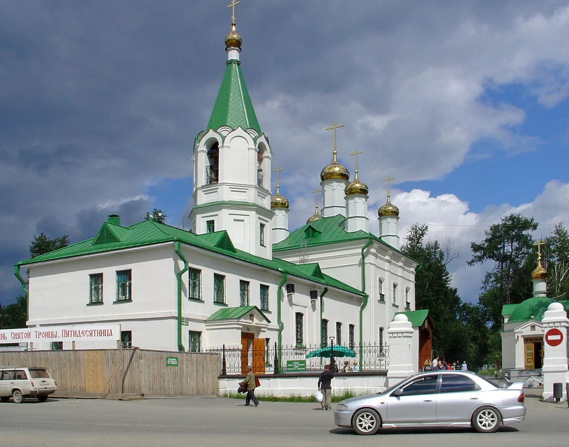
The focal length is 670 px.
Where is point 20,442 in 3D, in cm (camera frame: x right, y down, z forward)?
(-434, 359, 1100)

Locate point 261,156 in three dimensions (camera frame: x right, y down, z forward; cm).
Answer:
(-119, -341, 3428)

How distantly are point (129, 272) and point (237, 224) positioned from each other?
7.99 meters

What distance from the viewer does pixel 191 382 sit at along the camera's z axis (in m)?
22.6

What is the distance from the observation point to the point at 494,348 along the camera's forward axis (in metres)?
67.9

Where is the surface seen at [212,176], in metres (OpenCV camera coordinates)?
(-3.60, -2.36, 33.53)

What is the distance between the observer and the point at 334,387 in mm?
21252

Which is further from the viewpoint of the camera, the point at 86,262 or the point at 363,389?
the point at 86,262

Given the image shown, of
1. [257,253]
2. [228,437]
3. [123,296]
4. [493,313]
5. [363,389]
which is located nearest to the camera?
[228,437]

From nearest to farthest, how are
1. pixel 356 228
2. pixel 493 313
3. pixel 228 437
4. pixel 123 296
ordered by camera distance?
1. pixel 228 437
2. pixel 123 296
3. pixel 356 228
4. pixel 493 313

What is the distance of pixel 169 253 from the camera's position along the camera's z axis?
25.0 m

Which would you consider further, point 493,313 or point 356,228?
point 493,313

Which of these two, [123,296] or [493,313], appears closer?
[123,296]

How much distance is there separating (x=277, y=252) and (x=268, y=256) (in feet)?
34.3

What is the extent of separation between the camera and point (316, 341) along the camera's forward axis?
3397 cm

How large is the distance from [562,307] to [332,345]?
315 inches

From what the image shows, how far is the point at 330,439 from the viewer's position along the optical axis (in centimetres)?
1170

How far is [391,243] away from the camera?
47.2m

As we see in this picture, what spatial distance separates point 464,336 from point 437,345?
4.20 m

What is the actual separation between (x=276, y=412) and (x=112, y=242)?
1256cm

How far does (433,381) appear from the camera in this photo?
12.5 meters

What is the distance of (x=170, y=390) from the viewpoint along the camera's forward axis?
863 inches

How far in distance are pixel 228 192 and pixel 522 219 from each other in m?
44.8
